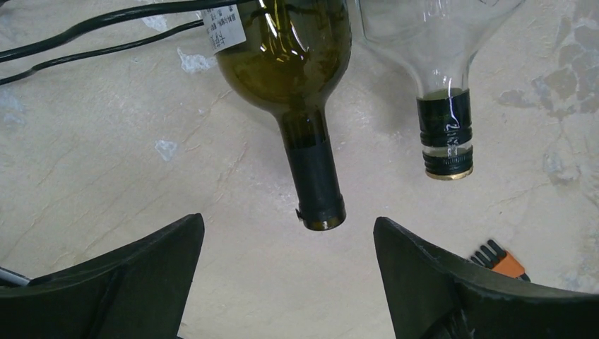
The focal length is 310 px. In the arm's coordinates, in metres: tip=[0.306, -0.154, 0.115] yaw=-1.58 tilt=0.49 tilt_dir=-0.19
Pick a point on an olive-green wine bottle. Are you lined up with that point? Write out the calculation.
Olive-green wine bottle: at (283, 68)
Where the gripper would land: (281, 155)
Gap right in the picture ≈ 0.000 m
Gap up in the picture ≈ 0.069 m
Picture right, in the arm's axes = (cos(yaw), sin(yaw)) = (cos(-1.58), sin(-1.58)) = (-0.009, -1.000)
Picture up, in the arm's axes = (-sin(yaw), cos(yaw)) = (1.000, -0.009)
Move = gap right × picture right + gap up × picture up = 0.000 × (-0.009, -1.000) + 0.069 × (1.000, -0.009) = (0.069, -0.001) m
Target = tip + move = (0.306, -0.154) + (0.069, -0.001) = (0.375, -0.155) m
Length of the move = √(0.069² + (-0.001)²) = 0.069 m
Lined up (within 0.02 m)? 0.069 ≥ 0.02, so no
